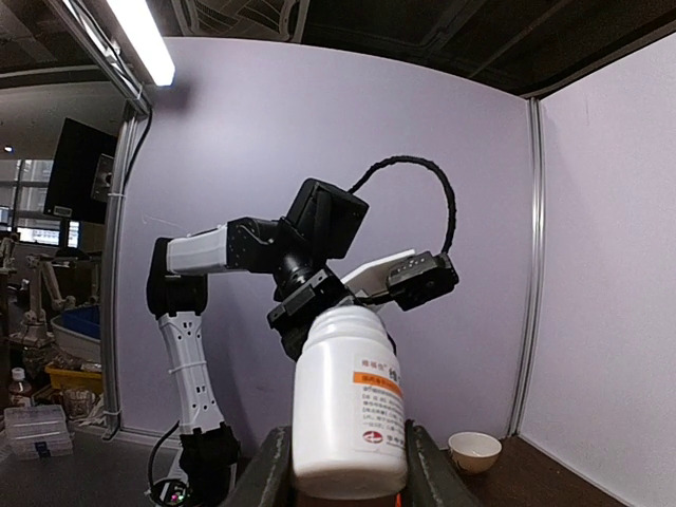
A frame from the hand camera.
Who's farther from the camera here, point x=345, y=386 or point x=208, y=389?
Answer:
point x=208, y=389
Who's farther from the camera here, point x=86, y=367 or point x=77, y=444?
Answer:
point x=86, y=367
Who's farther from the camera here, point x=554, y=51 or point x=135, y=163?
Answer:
point x=554, y=51
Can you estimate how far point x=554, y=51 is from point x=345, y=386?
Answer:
approx. 3592mm
